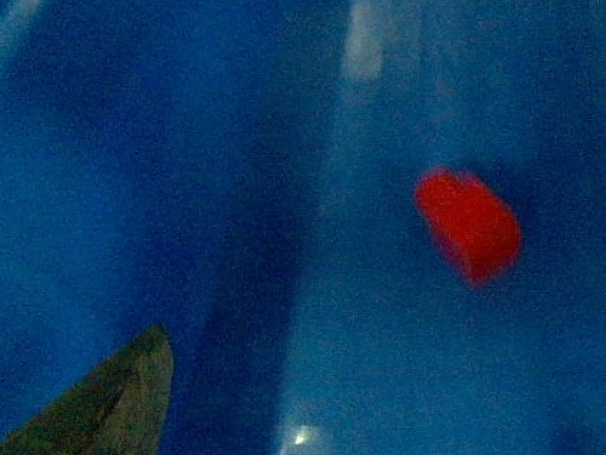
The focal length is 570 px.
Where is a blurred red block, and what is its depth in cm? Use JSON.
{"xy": [468, 223], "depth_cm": 28.8}
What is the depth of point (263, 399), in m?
0.304
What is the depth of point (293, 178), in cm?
38.4
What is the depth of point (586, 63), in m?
0.379
